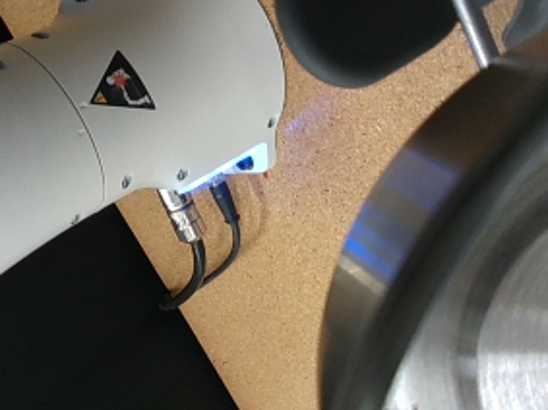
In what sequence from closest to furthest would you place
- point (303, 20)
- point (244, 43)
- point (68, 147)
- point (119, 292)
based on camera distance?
point (303, 20)
point (68, 147)
point (244, 43)
point (119, 292)

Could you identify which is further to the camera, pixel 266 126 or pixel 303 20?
pixel 266 126

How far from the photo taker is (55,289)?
61.8cm

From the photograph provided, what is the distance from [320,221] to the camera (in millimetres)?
443

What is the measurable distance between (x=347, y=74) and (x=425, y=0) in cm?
3.2

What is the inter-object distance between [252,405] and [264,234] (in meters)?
0.279

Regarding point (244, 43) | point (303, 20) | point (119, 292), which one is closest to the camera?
point (303, 20)

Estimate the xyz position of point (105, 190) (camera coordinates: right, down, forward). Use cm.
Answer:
(-9.6, -0.8, 33.7)

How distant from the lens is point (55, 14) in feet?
1.814

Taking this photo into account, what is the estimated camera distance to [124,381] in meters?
0.645

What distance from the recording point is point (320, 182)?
1.384 ft

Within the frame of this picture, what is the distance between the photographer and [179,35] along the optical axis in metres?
0.353

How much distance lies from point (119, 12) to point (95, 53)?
0.036 meters

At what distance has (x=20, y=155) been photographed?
0.294 metres

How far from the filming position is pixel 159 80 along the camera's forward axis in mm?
342

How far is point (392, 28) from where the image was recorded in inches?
5.72

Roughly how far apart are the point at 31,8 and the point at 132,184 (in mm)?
317

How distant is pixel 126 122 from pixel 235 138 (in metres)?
0.085

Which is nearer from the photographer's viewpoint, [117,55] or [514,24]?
[514,24]

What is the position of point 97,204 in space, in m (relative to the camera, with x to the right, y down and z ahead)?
(-0.102, -0.001, 0.341)

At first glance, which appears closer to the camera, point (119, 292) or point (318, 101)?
point (318, 101)

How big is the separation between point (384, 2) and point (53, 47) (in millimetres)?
234

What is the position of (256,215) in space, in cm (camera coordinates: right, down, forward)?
(-1.5, 0.9, 49.5)
